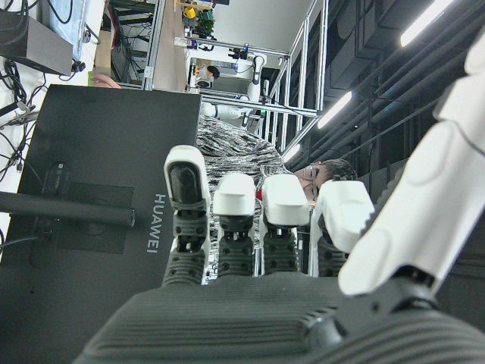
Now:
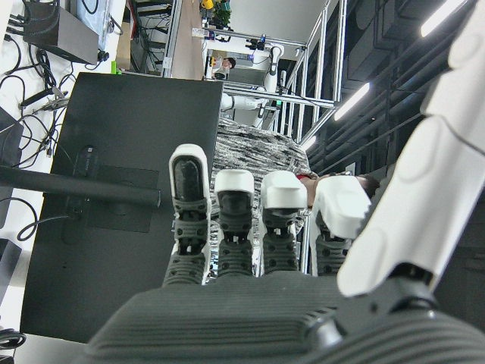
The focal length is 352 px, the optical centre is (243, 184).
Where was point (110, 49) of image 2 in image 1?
[86, 59]
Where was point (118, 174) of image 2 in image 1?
[91, 192]
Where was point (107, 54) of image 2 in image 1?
[84, 64]
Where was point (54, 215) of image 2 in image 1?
[21, 237]
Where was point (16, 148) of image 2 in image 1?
out of view
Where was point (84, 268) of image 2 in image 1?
[54, 293]
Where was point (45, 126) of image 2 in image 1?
[12, 141]
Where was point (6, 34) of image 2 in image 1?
out of view
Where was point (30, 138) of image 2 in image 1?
out of view
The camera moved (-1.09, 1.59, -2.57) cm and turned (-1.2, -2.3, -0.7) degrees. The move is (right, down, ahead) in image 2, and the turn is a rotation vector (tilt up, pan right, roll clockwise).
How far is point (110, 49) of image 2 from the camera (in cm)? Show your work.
In image 1: (86, 59)
Lens distortion: small
Without the rotation = (86, 59) rotated by (1.2, 2.3, 0.7) degrees = (103, 51)
Shift in x = 103 - 110 = -7 px, too small to triangulate
Estimated depth ≈ 117.1 cm
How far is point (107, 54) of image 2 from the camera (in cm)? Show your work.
In image 1: (84, 64)
Lens distortion: small
Without the rotation = (84, 64) rotated by (1.2, 2.3, 0.7) degrees = (101, 56)
Shift in x = 101 - 107 = -6 px, too small to triangulate
Estimated depth ≈ 111.4 cm
